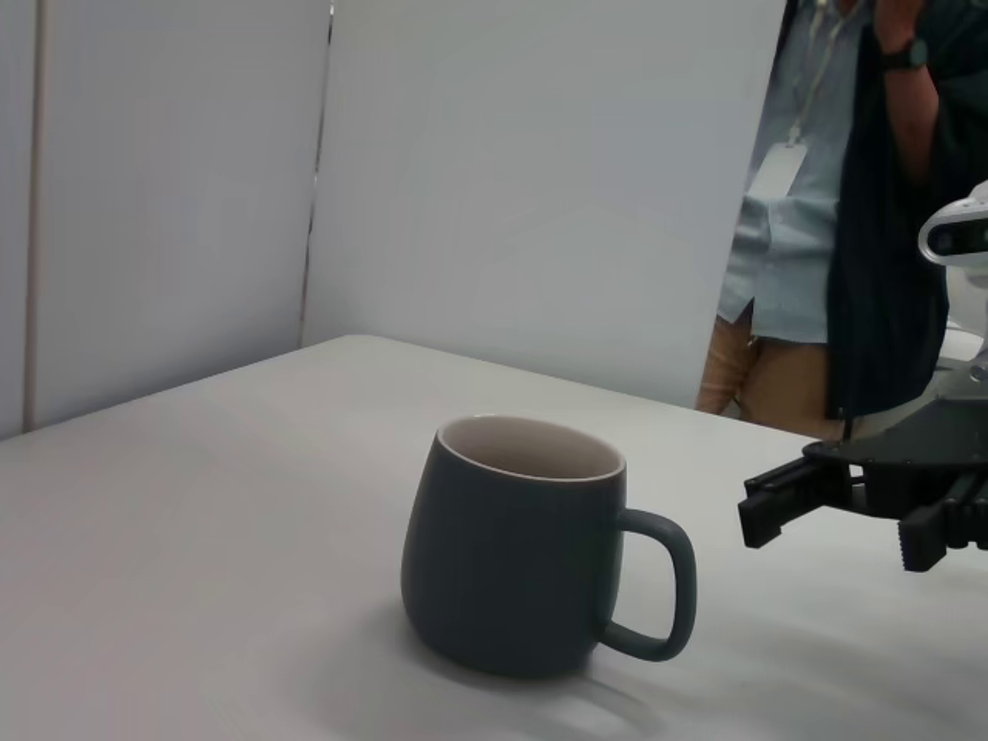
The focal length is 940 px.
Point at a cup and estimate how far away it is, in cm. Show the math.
Location: (519, 516)
Opposite edges: (408, 531), (695, 573)
Apparent size = sqrt((695 - 408)^2 + (573 - 531)^2) = 290 px
Actual size ≈ 12.0 cm
Distance = focal length * actual size / apparent size = 940 * 12.0 / 290 = 38.9 cm
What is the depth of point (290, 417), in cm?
66.5
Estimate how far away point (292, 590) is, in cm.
42.9
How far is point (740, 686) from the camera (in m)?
0.406
